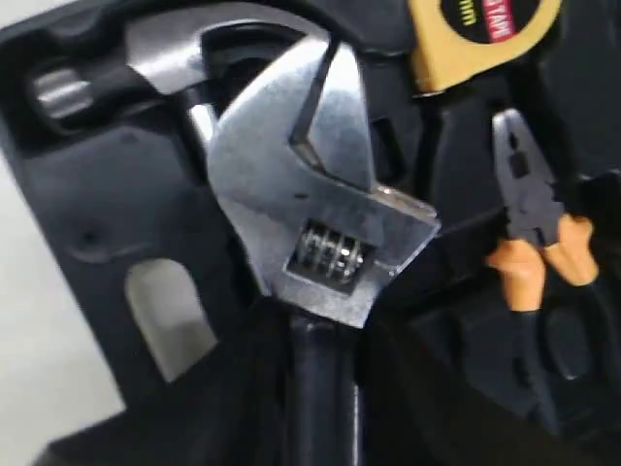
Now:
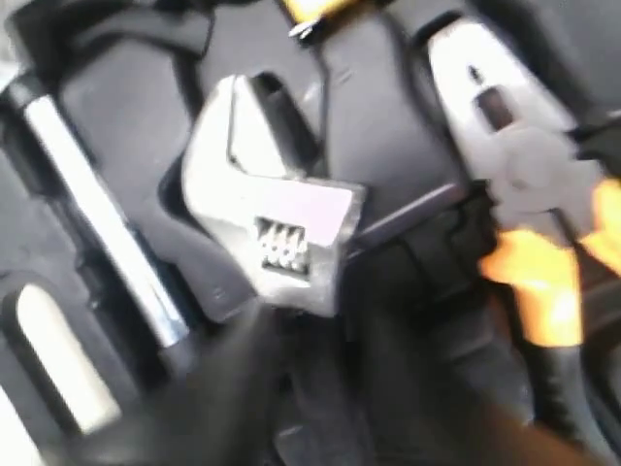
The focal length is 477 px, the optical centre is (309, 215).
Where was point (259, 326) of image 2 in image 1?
on the gripper
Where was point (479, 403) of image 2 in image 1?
on the gripper
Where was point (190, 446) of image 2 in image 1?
on the gripper
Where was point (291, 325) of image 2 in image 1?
on the gripper
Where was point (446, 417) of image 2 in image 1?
on the gripper
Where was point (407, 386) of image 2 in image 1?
on the gripper
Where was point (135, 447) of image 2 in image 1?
on the gripper
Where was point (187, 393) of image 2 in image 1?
on the gripper
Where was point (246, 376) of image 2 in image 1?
on the gripper
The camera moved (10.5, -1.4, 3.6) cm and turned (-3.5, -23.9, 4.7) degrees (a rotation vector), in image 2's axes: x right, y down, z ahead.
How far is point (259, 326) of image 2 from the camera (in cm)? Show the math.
In image 1: it moves with the camera, so can't triangulate
Depth ≈ 9.6 cm
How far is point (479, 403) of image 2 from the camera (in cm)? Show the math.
In image 1: it moves with the camera, so can't triangulate
Depth ≈ 7.2 cm
